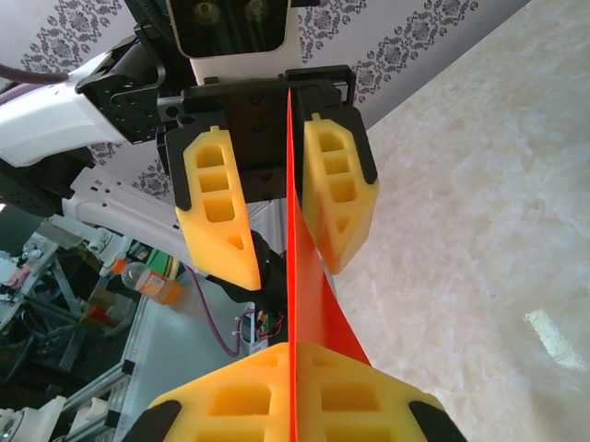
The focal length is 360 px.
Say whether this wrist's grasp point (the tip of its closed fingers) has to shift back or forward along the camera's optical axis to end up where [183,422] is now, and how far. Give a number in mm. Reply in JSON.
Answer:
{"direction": "back", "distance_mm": 36}

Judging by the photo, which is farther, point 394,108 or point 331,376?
point 394,108

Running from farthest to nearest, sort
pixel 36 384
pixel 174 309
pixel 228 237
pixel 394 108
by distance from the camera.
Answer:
pixel 36 384 > pixel 174 309 > pixel 394 108 > pixel 228 237

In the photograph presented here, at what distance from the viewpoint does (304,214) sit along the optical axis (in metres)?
0.15

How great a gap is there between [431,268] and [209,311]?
451mm

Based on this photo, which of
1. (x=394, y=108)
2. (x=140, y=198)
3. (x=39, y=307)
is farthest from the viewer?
(x=39, y=307)

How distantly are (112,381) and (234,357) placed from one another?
1.375ft

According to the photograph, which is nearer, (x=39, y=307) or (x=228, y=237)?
(x=228, y=237)

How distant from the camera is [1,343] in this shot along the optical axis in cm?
245.5

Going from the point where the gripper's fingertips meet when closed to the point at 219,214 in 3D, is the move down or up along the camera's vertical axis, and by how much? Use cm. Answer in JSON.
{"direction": "up", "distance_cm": 3.9}

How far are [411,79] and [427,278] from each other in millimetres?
425

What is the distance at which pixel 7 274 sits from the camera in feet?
8.37

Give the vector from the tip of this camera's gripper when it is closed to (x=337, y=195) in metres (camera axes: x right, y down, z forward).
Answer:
(0.016, -0.047, 0.050)

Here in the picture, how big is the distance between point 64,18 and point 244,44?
0.62 metres

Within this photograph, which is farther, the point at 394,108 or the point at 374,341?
the point at 394,108

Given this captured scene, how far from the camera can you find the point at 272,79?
16.3 cm

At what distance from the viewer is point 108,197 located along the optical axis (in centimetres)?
44.3

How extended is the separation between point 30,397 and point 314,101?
3103mm

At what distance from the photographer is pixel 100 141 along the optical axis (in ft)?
1.05

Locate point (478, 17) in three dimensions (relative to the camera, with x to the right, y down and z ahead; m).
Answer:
(0.316, -0.357, 0.618)

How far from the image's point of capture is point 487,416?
30.3 centimetres

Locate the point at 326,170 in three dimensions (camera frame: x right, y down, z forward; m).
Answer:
(0.013, -0.022, 0.147)

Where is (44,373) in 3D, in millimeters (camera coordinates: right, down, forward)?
(-1732, 1027, 2476)

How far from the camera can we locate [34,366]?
244.6 cm

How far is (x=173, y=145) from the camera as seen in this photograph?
144 mm

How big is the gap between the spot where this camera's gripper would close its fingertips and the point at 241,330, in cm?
53.1

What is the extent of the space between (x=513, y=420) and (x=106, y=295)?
122.09 inches
